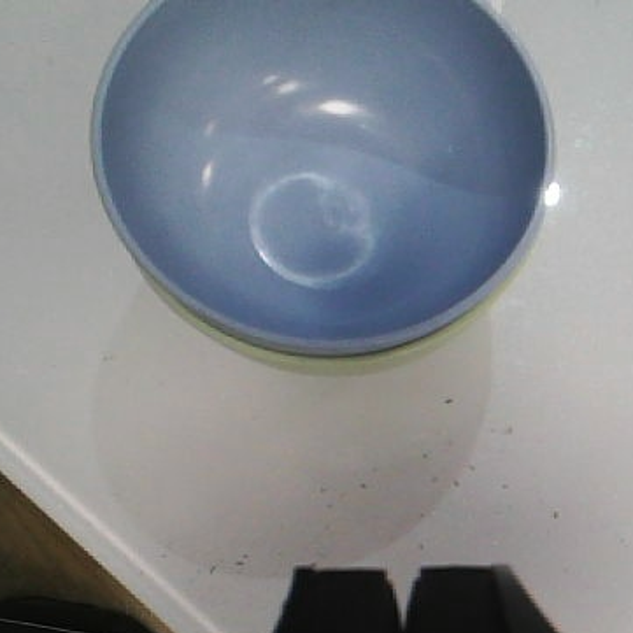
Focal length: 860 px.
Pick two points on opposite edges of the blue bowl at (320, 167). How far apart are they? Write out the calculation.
Real size ≈ 13.2 cm
Opposite edges: (97, 177), (546, 177)
Size in the image = 546 − 97 = 449 px
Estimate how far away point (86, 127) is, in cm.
34.1
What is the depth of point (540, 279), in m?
0.323
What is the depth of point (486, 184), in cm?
29.1
